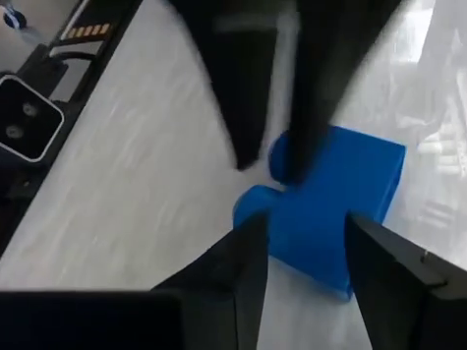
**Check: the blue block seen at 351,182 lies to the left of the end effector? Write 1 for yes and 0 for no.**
0

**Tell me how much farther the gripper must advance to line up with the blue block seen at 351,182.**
0.6 in.

